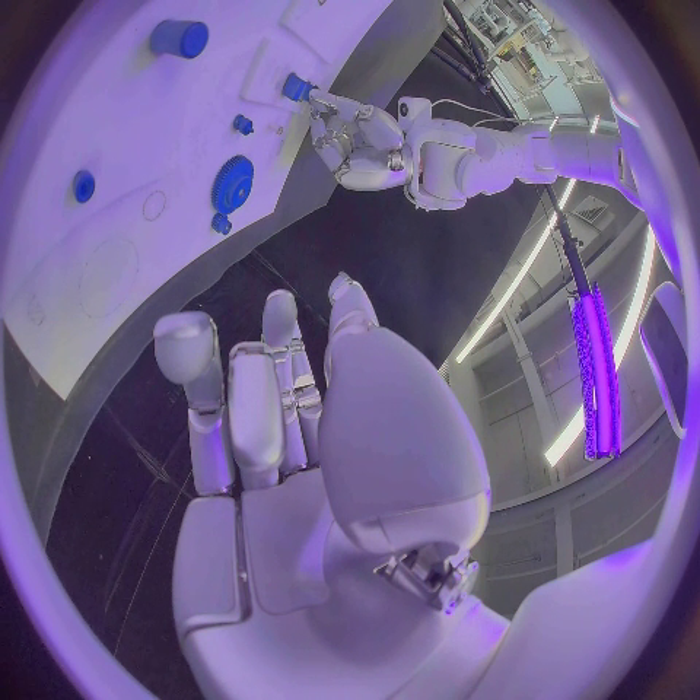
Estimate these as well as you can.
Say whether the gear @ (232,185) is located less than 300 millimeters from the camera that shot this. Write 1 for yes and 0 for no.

1

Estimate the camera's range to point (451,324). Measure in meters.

1.071

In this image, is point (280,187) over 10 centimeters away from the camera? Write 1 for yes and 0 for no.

1

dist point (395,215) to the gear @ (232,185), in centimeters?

78.0

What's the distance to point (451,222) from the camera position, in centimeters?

75.6

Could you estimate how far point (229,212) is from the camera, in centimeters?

19.4

